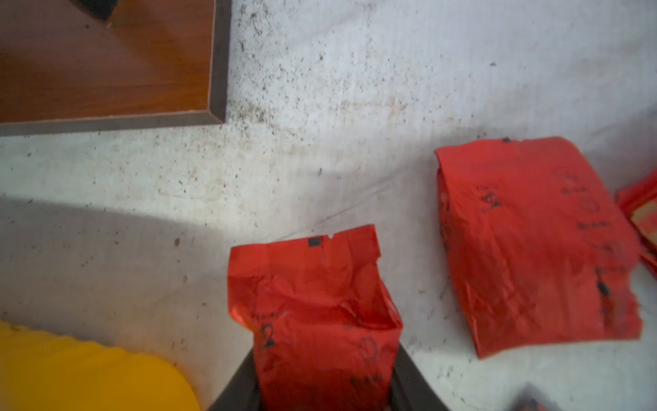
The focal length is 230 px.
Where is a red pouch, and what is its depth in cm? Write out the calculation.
Pixel: (313, 303)
Opposite edges: (253, 337), (398, 314)
Size in pixels = sqrt((398 - 253)**2 + (337 - 314)**2) = 147 px
Physical size ~ 4.3 cm
Depth = focal length * physical size / size in pixels = 230 * 4.3 / 147 = 6.7 cm
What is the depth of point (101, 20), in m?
0.137
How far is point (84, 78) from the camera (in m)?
0.136
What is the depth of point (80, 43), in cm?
13.9
